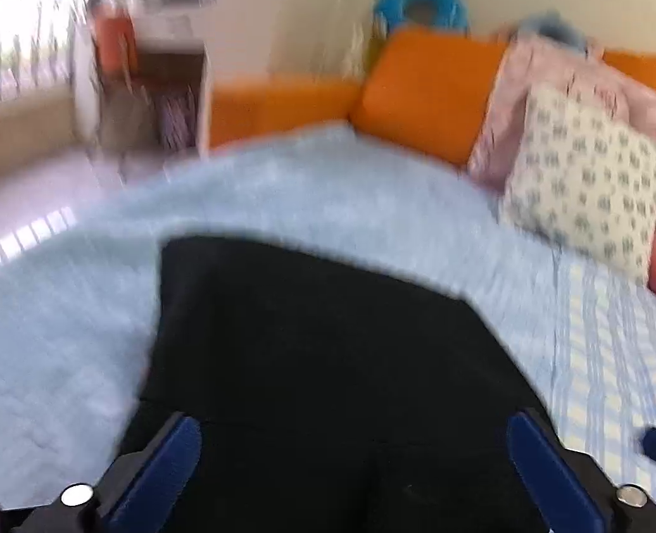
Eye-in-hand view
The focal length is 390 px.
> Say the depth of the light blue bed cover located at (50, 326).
322 mm.
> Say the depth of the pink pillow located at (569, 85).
799 mm.
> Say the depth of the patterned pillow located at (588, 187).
682 mm.
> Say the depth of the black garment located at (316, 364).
185 mm.
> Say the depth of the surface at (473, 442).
183 mm.
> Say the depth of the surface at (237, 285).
198 mm.
